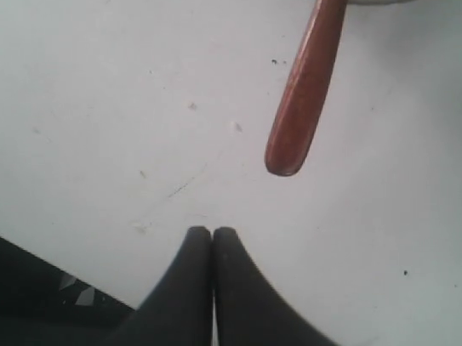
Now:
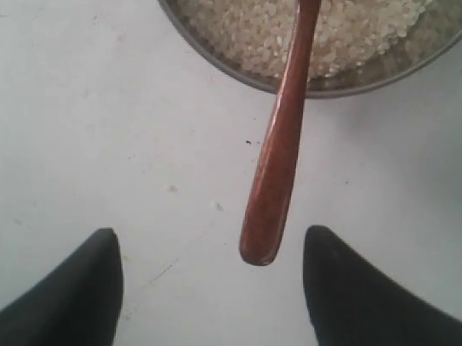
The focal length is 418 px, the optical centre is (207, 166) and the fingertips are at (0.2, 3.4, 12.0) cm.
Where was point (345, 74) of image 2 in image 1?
out of view
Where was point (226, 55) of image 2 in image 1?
out of view
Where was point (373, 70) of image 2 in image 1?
out of view
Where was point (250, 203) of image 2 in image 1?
[280, 111]
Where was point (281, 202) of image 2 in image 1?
[311, 113]
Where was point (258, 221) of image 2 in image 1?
[287, 129]
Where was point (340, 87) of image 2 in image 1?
out of view
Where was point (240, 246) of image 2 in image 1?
[265, 156]
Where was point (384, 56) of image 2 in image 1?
out of view
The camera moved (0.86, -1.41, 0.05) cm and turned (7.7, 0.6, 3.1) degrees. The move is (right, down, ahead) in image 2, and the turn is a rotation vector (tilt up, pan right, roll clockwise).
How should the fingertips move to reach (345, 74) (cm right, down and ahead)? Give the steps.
Match in image 1: out of view, so can't triangulate
Estimated depth ≈ 17.5 cm
Right of the camera = (x − centre x) × depth ÷ focal length = (345 − 207) × 17.5 ÷ 418 = 5.8 cm
Down from the camera = (y − centre y) × depth ÷ focal length = (74 − 166) × 17.5 ÷ 418 = -3.9 cm
Offset = (right, down, depth) − fingertips = (5.8, -3.9, 17.5) − (0.2, 3.4, 12.0) = (5.6, -7.3, 5.5) cm
Would closing now pinch that exact spot? no
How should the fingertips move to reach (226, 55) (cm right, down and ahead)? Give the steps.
Match in image 1: out of view, so can't triangulate
Estimated depth ≈ 17.0 cm
Right of the camera = (x − centre x) × depth ÷ focal length = (226 − 207) × 17.0 ÷ 418 = 0.8 cm
Down from the camera = (y − centre y) × depth ÷ focal length = (55 − 166) × 17.0 ÷ 418 = -4.5 cm
Offset = (right, down, depth) − fingertips = (0.8, -4.5, 17.0) − (0.2, 3.4, 12.0) = (0.6, -7.9, 5.0) cm
Would closing now pinch that exact spot? no
